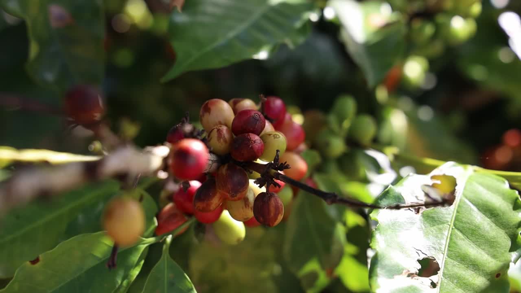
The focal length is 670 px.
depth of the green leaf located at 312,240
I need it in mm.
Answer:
311 millimeters
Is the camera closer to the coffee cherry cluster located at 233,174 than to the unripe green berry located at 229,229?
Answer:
Yes
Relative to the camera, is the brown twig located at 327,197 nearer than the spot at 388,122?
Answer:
Yes
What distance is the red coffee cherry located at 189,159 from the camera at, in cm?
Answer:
20.8 centimeters
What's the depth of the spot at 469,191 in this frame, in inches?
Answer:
10.7 inches
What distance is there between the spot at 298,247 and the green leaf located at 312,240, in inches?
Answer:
0.3 inches
